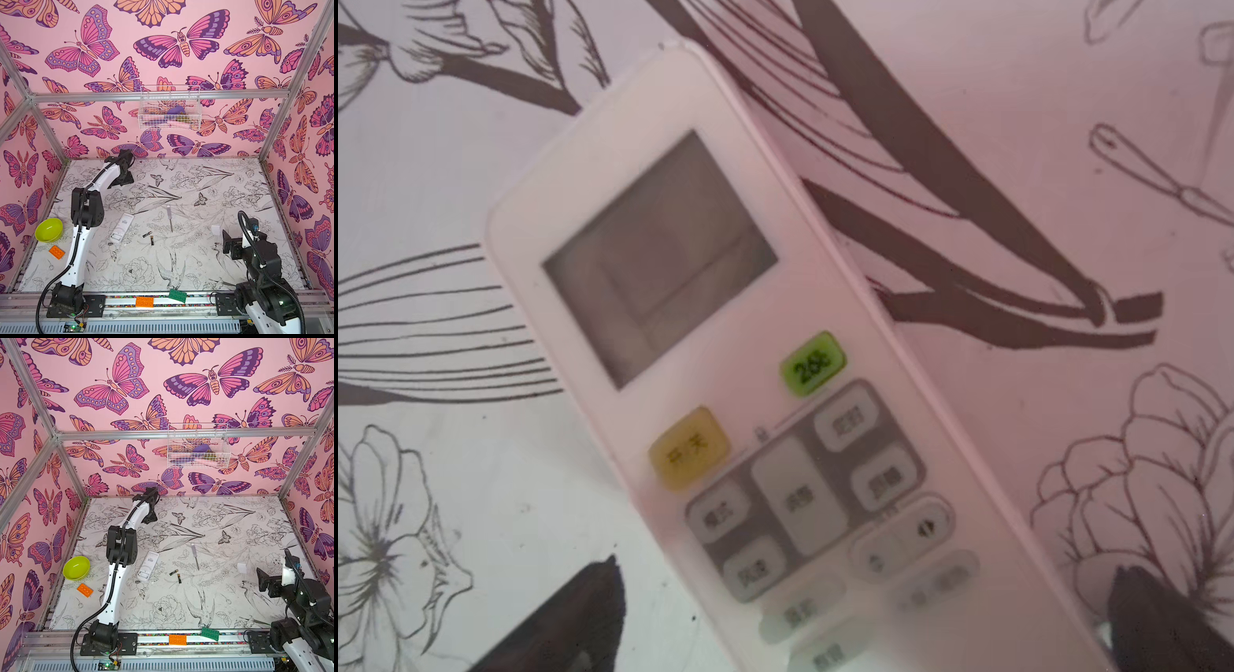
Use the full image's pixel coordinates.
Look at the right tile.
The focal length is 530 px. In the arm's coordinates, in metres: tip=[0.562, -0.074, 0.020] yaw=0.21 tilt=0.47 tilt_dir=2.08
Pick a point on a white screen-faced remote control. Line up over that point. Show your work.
White screen-faced remote control: at (789, 408)
Spot straight below the gripper: (856, 602)
Gap right in the picture: about -0.010 m
Gap up in the picture: about 0.033 m
Picture right, in the arm's axes = (cos(yaw), sin(yaw)) = (cos(0.21), sin(0.21)) = (0.978, 0.208)
Picture up, in the arm's axes = (-sin(yaw), cos(yaw)) = (-0.208, 0.978)
Move = gap right * picture right + gap up * picture up = -0.010 * (0.978, 0.208) + 0.033 * (-0.208, 0.978) = (-0.017, 0.030) m
New position = tip + move = (0.562, -0.074) + (-0.017, 0.030) = (0.545, -0.044) m
Distance to move = sqrt((-0.017)^2 + 0.030^2) = 0.034 m
Lined up before moving (within 0.02 m)? 0.034 >= 0.02, so no
